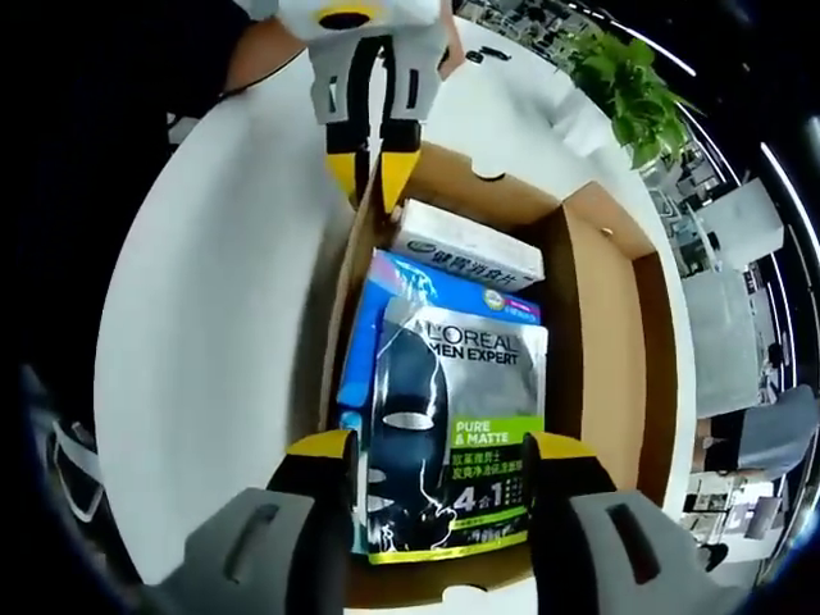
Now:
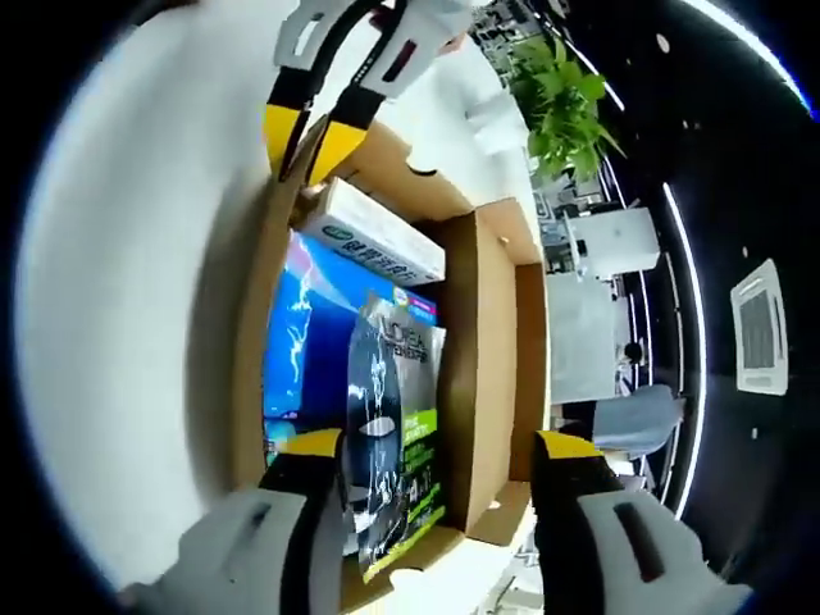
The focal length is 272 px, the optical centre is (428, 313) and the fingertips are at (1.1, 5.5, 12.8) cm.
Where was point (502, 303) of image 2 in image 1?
[615, 297]
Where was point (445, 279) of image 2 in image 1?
[545, 279]
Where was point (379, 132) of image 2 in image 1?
[438, 153]
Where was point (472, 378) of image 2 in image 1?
[578, 379]
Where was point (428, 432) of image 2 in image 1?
[510, 442]
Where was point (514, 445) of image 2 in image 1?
[642, 457]
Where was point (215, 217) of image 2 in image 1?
[317, 254]
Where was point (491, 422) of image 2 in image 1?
[608, 431]
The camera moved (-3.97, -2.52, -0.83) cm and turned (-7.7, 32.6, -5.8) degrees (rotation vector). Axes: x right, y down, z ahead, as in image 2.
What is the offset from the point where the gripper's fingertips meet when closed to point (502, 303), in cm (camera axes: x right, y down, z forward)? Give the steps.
Same point in image 1: (615, 297)
Lens distortion: too large to triangulate
Depth by eye: about 28.3 cm
Right of the camera: about 7.9 cm
Down from the camera: about -1.1 cm
From the fingertips = (right, down, depth) - fingertips = (7.9, -1.1, 28.3) - (1.1, 5.5, 12.8) = (6.8, -6.6, 15.5) cm
If I closed now, would that point be between the fingertips? no
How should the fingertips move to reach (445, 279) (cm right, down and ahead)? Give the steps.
Same point in image 1: (545, 279)
Lens distortion: too large to triangulate
Depth by eye: about 23.3 cm
Right of the camera = (x - centre x) * depth / focal length = (445 - 428) * 23.3 / 272 = 1.5 cm
Down from the camera = (y - centre y) * depth / focal length = (279 - 313) * 23.3 / 272 = -2.9 cm
From the fingertips = (right, down, depth) - fingertips = (1.5, -2.9, 23.3) - (1.1, 5.5, 12.8) = (0.4, -8.4, 10.5) cm
If I closed now, would that point be between the fingertips? no
